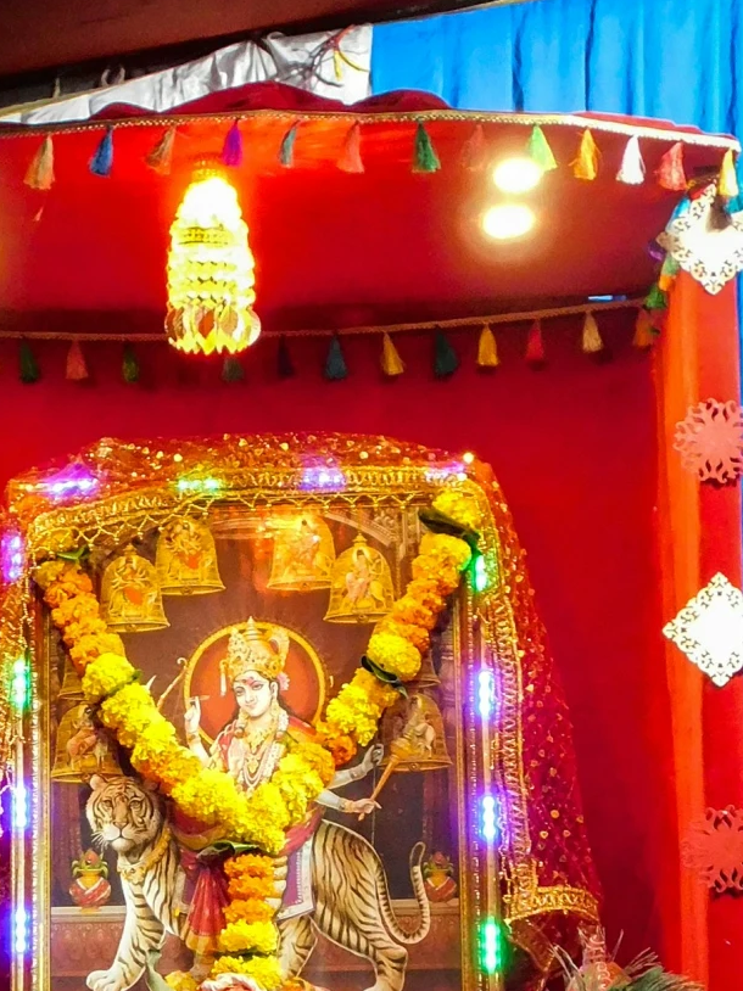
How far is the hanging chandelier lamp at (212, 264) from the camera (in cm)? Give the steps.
Edges: (213, 172), (212, 354)
Actual size ~ 36.7 cm
Apparent size = sqrt((213 - 212)**2 + (354 - 172)**2) = 182 px
Focal length ~ 2280 px
Distance from the camera = focal length * actual size / apparent size = 2280 * 36.7 / 182 = 459.8 cm
